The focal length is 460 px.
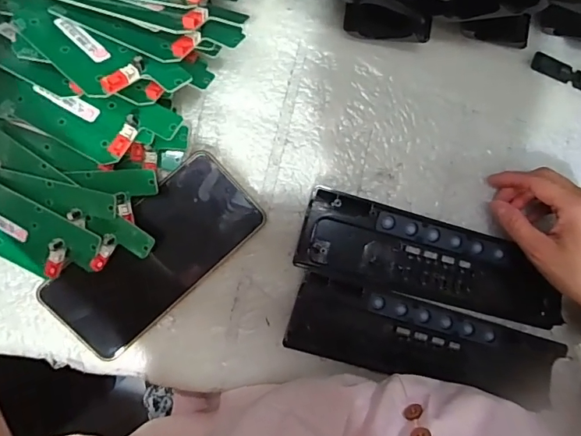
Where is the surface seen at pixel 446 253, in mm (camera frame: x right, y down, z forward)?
(139, 32, 391)

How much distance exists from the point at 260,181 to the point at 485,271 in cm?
21.6

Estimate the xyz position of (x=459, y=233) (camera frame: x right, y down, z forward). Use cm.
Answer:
(15.1, 1.4, 39.2)

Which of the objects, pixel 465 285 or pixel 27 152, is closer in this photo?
pixel 27 152

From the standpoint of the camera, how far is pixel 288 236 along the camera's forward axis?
0.386 m

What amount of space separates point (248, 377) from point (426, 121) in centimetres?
26.5

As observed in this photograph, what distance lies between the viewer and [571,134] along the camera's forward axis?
1.300 feet

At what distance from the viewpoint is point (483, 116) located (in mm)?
392

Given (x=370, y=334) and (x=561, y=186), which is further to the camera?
(x=370, y=334)

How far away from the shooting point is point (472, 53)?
15.20 inches

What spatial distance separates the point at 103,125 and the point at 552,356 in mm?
416

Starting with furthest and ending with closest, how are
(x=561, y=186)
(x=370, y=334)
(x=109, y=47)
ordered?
(x=370, y=334), (x=561, y=186), (x=109, y=47)

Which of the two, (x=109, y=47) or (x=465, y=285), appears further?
(x=465, y=285)

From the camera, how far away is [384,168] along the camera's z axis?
38.8 centimetres

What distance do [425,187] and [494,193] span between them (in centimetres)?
6.4

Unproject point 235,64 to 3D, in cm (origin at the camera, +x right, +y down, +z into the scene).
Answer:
(-4.3, -12.4, 37.4)

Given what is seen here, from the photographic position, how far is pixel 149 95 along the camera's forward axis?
0.317 metres

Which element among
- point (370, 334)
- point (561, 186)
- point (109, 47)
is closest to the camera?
point (109, 47)

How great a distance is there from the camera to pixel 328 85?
380 millimetres

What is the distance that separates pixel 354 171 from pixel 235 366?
189mm

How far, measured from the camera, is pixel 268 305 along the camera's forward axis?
0.387 meters

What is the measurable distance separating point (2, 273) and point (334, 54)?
12.12 inches

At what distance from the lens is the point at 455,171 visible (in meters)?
0.393
